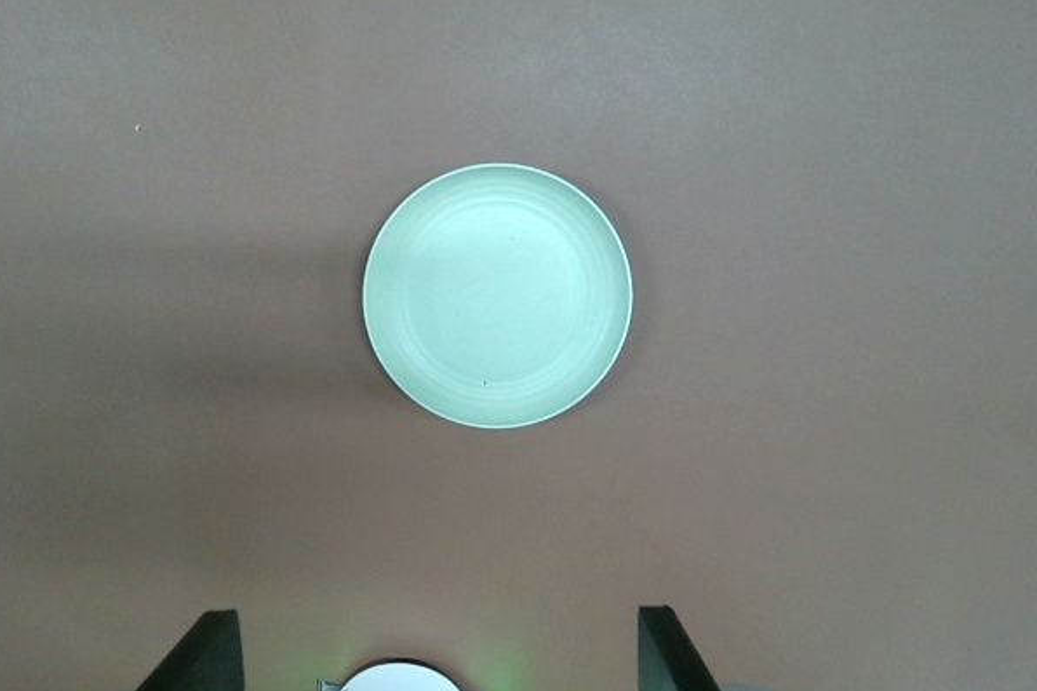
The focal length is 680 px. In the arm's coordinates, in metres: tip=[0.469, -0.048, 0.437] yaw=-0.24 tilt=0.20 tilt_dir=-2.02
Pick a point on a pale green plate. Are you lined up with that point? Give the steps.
Pale green plate: at (498, 275)
Spot straight below the gripper: (486, 290)
Offset right in the picture: about 0.010 m
Offset up in the picture: about 0.012 m
Picture right, in the arm's axes = (cos(yaw), sin(yaw)) = (cos(-0.24), sin(-0.24)) = (0.971, -0.238)
Picture up, in the arm's axes = (-sin(yaw), cos(yaw)) = (0.238, 0.971)
Move = offset right * picture right + offset up * picture up = 0.010 * (0.971, -0.238) + 0.012 * (0.238, 0.971) = (0.013, 0.009) m
Target = tip + move = (0.469, -0.048) + (0.013, 0.009) = (0.482, -0.039) m
Distance to move = sqrt(0.013^2 + 0.009^2) = 0.016 m
Lined up (within 0.02 m)? 0.016 < 0.02, so yes
